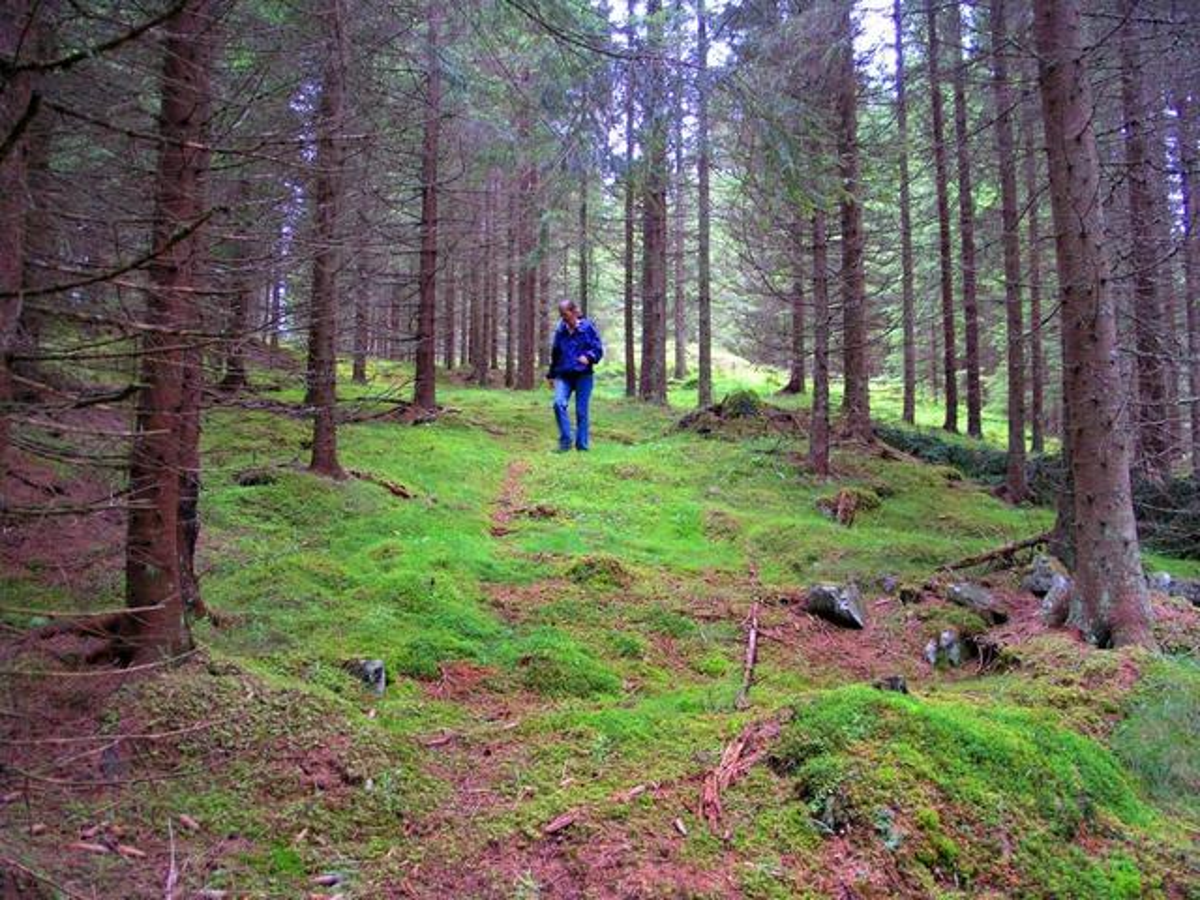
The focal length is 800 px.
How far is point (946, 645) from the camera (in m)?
5.922
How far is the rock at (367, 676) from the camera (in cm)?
461.3
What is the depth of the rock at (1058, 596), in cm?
586.3
